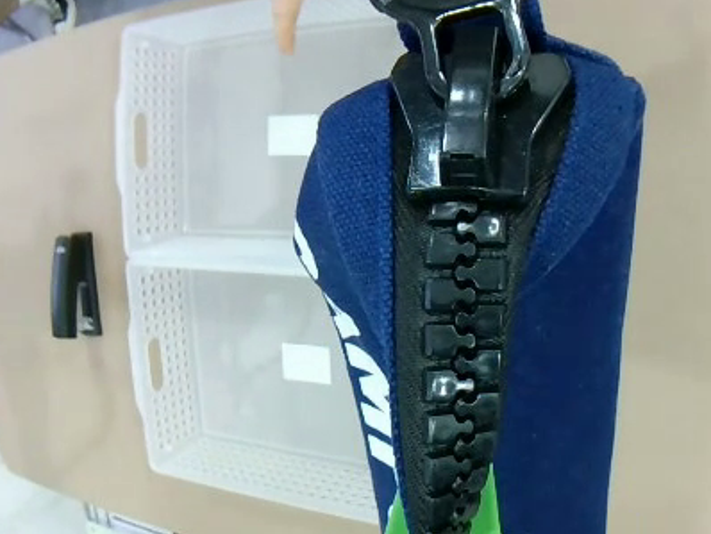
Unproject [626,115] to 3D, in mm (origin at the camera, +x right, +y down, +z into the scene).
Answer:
(49, -29, 111)

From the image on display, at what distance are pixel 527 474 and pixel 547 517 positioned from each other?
1.6cm

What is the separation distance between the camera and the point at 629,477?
19.07 inches

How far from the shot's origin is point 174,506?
2.344ft

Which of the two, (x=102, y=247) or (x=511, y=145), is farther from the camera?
(x=102, y=247)

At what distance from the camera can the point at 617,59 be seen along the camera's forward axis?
0.445m

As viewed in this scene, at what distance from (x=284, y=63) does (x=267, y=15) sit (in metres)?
0.055

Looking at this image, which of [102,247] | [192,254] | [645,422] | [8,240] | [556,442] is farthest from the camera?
[8,240]

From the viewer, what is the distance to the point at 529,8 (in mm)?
117

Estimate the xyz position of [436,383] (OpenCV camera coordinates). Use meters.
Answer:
(0.013, 0.018, 0.100)

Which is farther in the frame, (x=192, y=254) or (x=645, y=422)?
(x=192, y=254)

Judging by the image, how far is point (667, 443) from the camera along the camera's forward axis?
468 mm

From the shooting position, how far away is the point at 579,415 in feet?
0.444

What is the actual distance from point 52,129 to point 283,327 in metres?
0.381

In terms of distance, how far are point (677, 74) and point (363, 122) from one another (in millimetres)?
406

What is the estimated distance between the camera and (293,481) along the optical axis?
1.875 ft

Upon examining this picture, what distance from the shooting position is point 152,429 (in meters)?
0.607

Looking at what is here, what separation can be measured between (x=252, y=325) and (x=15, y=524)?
5.626 feet

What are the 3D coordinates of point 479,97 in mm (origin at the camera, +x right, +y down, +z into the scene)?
(20, -28, 103)

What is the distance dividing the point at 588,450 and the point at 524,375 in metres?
0.031

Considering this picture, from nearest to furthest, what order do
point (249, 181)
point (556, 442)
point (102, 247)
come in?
point (556, 442), point (249, 181), point (102, 247)

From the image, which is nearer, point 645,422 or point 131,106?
point 645,422

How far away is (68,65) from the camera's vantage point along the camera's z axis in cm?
67.9
